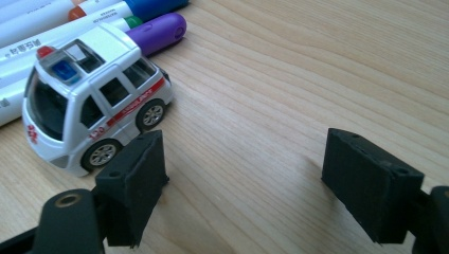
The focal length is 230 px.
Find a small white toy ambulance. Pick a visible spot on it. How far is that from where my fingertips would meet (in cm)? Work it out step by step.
Where the fingertips would meet: at (242, 140), depth ~ 11.2 cm
Small white toy ambulance: at (99, 93), depth ~ 9.1 cm
Ahead = object depth - fingertip depth = 9.1 - 11.2 = -2.1 cm
Right of the fingertips ~ -5.8 cm
Down from the fingertips ~ -2.0 cm
Straight-line distance = sqrt(ahead**2 + right**2 + down**2) = sqrt((-2.1)**2 + (-5.8)**2 + (-2.0)**2) = 6.5 cm
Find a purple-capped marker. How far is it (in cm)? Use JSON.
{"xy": [161, 32], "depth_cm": 13.6}
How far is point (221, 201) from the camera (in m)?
0.100
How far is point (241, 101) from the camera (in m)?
0.126
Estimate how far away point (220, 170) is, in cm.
10.7
